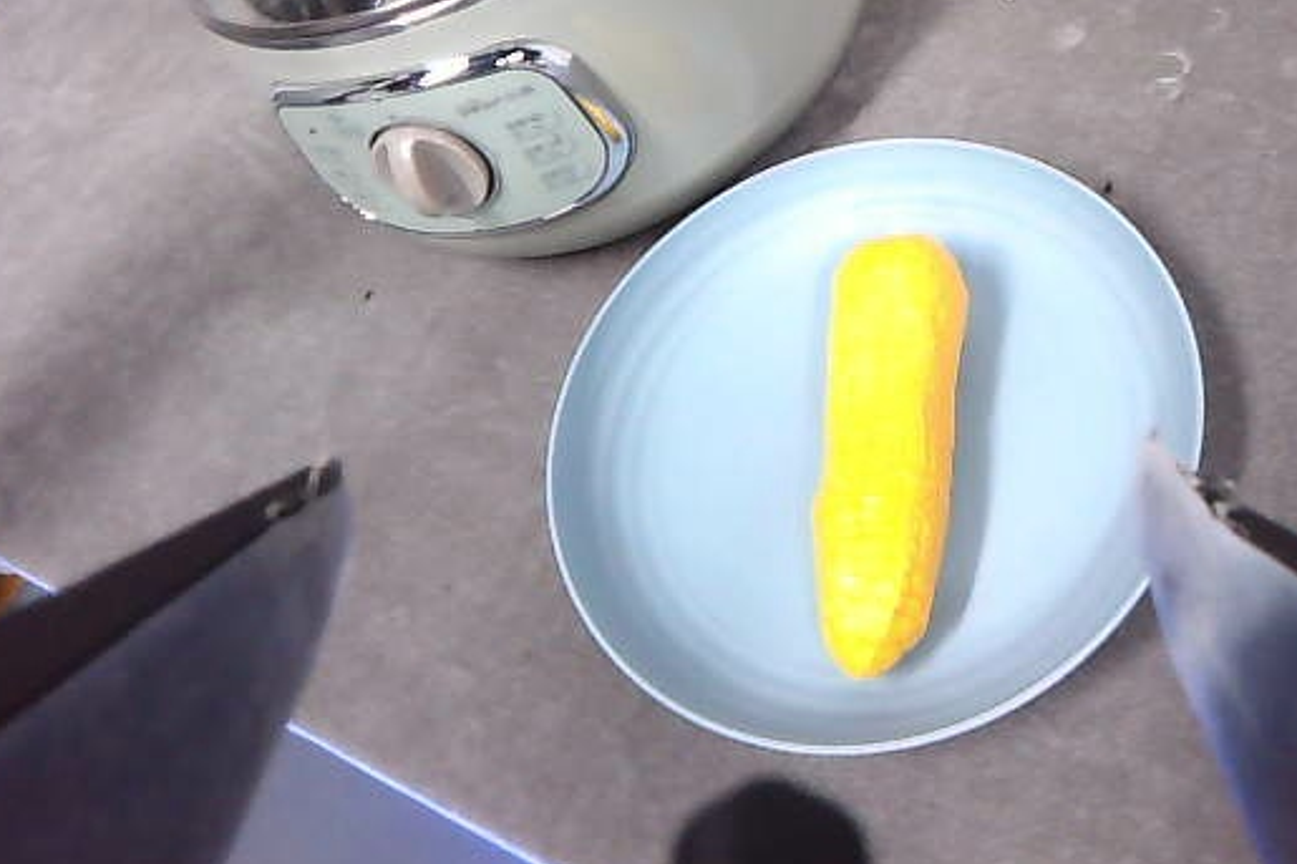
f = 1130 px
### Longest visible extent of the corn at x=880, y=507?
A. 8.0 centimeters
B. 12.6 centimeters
B

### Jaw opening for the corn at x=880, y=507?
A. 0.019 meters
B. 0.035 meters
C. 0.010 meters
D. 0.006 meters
B

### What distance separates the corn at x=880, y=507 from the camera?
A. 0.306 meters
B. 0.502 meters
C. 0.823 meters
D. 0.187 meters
A

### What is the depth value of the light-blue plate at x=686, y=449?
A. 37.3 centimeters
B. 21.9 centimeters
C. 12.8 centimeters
A

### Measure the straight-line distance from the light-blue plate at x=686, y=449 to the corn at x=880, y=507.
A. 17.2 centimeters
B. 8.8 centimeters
B

